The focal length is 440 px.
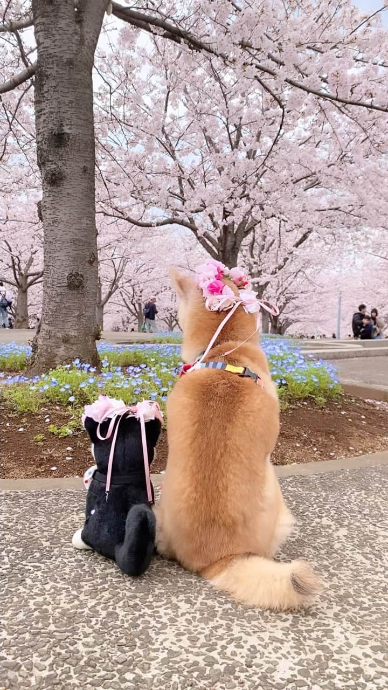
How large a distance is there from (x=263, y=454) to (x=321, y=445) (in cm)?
197

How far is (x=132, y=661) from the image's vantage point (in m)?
1.11

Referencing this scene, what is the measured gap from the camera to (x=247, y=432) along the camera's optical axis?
142cm

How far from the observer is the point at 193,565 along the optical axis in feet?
4.98

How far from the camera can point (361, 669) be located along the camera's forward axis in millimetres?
1108

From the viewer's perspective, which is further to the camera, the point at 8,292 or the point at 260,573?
the point at 8,292

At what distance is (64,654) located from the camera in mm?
1124

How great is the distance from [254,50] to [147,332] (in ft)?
49.8

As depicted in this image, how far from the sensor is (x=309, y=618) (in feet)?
4.32

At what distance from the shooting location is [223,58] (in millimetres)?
4613

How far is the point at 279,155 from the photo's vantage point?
10.2m

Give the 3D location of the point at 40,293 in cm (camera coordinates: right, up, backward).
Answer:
(-1024, 343, -2922)

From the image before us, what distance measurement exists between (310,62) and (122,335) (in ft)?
37.1

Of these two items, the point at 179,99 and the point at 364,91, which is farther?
the point at 179,99

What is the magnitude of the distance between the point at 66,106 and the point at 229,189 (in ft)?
22.8

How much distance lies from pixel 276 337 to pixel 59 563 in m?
11.4

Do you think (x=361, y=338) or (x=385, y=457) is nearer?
(x=385, y=457)

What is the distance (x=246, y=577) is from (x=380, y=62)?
606 cm

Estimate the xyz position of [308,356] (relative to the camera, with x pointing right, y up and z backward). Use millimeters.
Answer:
(1711, -173, -6559)

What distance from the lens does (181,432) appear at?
4.83 feet

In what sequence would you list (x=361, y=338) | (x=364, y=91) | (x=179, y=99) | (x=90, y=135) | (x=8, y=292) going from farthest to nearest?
(x=8, y=292) > (x=361, y=338) > (x=179, y=99) > (x=364, y=91) > (x=90, y=135)

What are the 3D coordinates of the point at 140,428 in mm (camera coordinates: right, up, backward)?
(-203, -315, -1658)

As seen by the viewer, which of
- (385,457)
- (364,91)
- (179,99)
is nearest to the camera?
(385,457)
